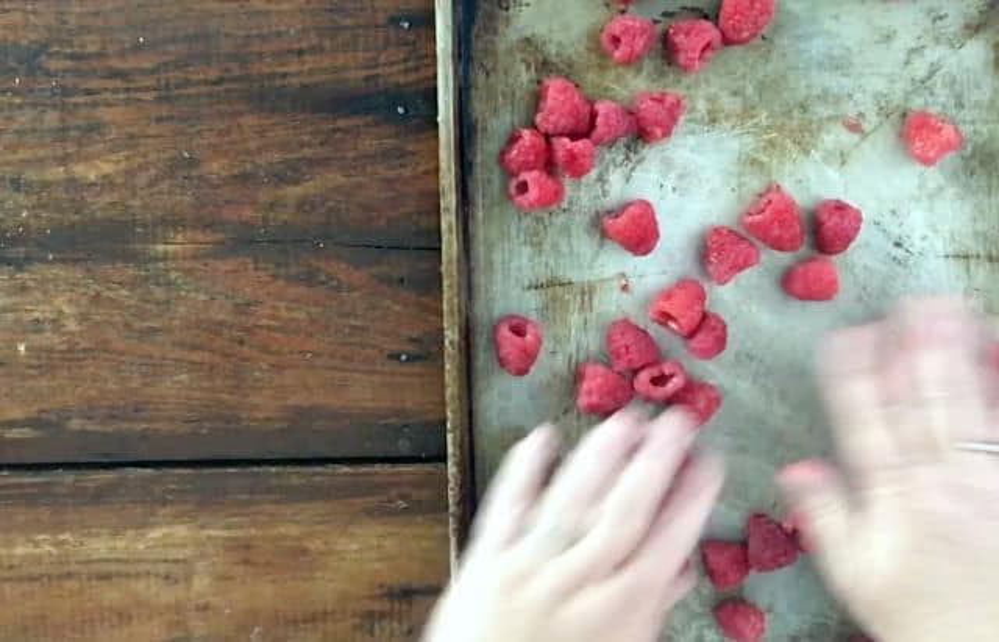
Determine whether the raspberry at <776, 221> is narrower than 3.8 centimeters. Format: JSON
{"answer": true}
